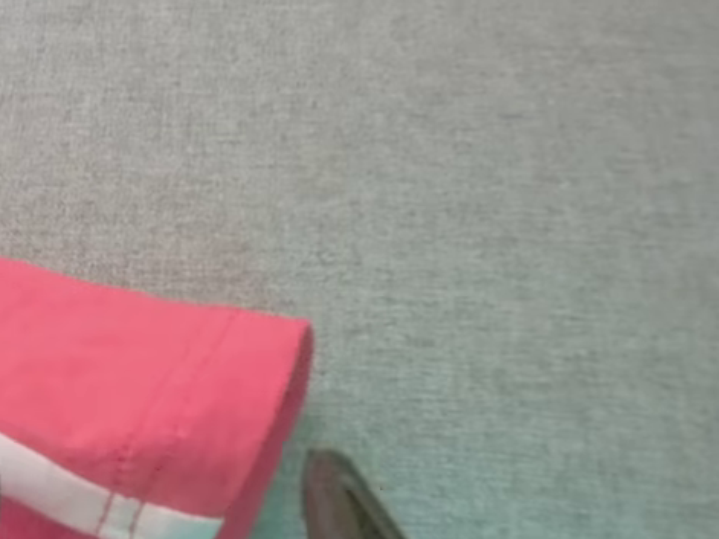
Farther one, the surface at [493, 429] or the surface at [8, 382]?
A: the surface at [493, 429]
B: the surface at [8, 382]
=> A
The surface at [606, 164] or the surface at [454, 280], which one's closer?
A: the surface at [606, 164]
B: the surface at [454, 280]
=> B
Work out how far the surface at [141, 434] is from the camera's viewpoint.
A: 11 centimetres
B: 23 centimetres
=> A
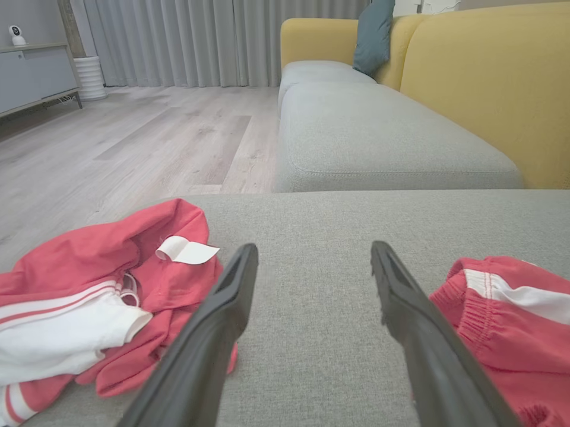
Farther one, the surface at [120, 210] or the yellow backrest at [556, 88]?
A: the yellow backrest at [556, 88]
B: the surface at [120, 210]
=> B
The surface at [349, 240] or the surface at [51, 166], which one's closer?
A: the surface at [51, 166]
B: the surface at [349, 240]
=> B
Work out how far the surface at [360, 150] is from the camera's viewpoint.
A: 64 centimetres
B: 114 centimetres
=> A
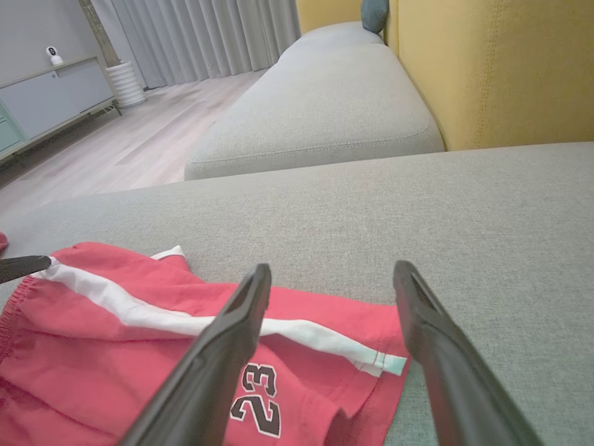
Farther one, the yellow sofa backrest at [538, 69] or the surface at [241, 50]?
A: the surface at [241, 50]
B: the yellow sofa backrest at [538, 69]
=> A
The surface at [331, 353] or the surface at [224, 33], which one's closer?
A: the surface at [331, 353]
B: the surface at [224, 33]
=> A
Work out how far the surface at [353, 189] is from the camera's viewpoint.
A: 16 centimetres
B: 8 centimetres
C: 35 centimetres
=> C
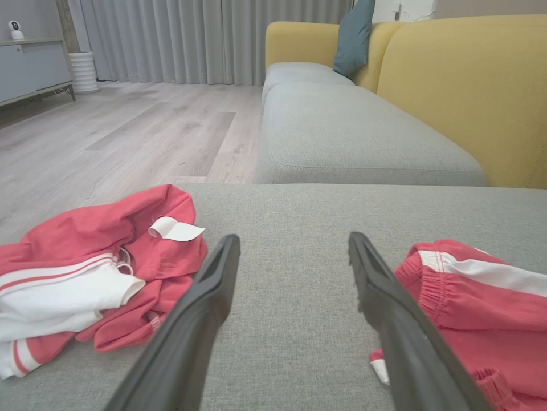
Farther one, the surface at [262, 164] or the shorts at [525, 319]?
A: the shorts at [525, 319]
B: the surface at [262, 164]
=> B
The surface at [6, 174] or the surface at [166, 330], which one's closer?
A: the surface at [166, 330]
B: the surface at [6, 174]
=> A
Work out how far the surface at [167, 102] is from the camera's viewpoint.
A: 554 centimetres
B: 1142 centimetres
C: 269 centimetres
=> C
